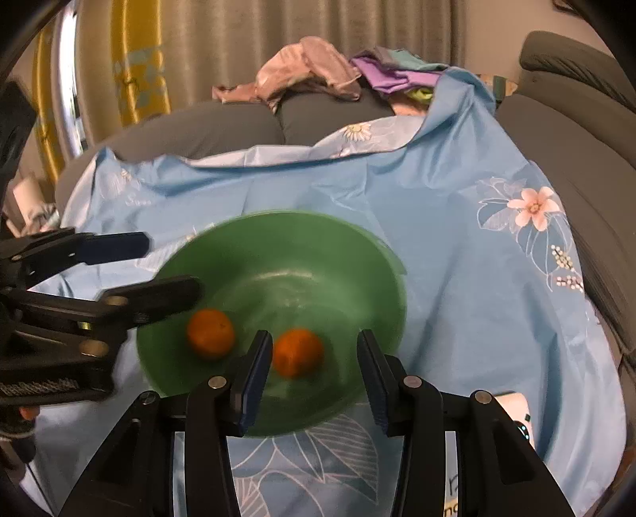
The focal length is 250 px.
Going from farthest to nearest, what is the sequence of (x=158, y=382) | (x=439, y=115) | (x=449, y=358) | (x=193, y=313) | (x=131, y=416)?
(x=439, y=115)
(x=193, y=313)
(x=449, y=358)
(x=158, y=382)
(x=131, y=416)

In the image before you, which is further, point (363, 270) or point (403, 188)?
point (403, 188)

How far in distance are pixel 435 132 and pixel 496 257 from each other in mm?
304

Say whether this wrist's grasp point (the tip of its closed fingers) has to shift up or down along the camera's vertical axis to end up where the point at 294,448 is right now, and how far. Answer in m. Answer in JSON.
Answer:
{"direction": "down", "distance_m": 0.095}

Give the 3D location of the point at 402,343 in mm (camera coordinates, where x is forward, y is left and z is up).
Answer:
(215, -81, -66)

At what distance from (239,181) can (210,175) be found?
7.2cm

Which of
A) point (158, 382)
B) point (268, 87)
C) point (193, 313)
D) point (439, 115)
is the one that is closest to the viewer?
point (158, 382)

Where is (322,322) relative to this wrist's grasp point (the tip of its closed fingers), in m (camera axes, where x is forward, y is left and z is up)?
(0.105, -0.005, -0.012)

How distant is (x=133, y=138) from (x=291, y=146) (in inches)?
16.77

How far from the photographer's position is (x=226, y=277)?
0.843 ft

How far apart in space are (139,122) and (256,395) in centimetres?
77.6

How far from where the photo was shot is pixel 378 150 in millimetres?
454

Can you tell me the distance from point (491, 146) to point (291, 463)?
0.645 meters

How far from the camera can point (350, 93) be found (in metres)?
0.446

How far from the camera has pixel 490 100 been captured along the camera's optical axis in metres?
0.371

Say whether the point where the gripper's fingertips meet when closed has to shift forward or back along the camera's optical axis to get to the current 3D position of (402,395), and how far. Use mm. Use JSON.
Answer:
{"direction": "back", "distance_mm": 57}

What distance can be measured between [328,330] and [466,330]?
0.150 metres

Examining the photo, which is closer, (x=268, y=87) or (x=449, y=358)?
(x=449, y=358)

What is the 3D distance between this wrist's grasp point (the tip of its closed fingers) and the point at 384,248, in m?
0.101

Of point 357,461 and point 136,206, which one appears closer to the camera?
point 357,461

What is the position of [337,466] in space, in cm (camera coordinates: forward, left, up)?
(13.8, -1.5, -14.1)

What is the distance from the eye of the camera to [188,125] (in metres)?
0.455

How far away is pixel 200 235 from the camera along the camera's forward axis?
0.731ft

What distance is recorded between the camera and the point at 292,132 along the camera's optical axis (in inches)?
19.45

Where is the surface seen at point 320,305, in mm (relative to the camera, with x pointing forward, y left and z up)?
(246, -3, -33)

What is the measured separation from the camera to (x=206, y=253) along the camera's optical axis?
233mm

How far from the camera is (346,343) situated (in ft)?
0.702
